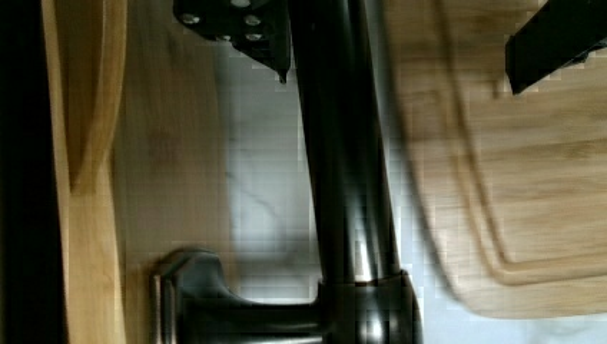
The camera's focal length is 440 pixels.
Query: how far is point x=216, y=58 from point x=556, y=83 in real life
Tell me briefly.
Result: As the crow flies, point x=556, y=83 to point x=216, y=58 is 5.9 in.
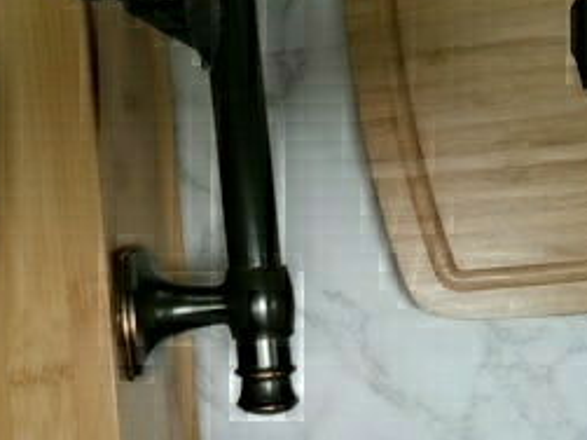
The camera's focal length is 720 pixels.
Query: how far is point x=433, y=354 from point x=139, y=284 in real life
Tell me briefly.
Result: As the crow flies, point x=139, y=284 to point x=433, y=354 is 6.4 in.
